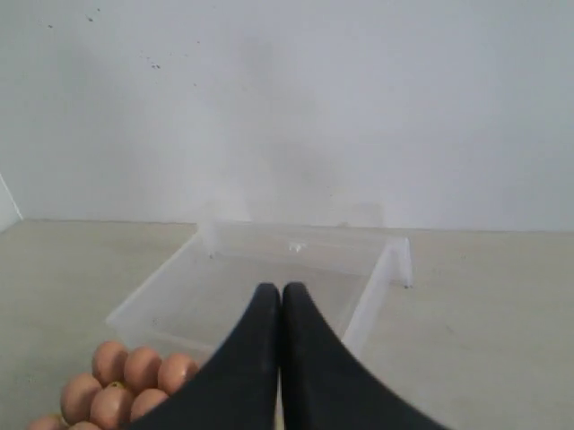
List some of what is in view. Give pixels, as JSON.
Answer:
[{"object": "shallow clear plastic box", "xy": [381, 273]}]

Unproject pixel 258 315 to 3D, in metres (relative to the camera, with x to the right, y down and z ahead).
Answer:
(-0.006, 0.026, 0.097)

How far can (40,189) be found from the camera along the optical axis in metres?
0.987

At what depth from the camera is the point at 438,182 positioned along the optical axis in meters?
0.648

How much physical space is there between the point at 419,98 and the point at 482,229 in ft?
0.752

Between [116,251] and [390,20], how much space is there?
0.641 metres

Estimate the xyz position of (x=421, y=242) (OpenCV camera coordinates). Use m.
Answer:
(0.213, 0.072, 0.694)

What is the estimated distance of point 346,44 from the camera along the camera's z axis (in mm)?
586

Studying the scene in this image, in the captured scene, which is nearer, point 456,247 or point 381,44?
point 381,44

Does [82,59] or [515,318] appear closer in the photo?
[515,318]

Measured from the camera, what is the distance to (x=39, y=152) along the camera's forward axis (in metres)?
0.924

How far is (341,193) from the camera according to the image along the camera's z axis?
0.718 meters

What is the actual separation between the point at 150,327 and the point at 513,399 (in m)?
0.450

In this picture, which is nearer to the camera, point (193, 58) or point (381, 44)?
point (381, 44)

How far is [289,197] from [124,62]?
1.153 ft

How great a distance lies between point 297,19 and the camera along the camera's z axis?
0.591 m

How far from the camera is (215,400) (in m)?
0.067

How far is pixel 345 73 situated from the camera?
606 mm
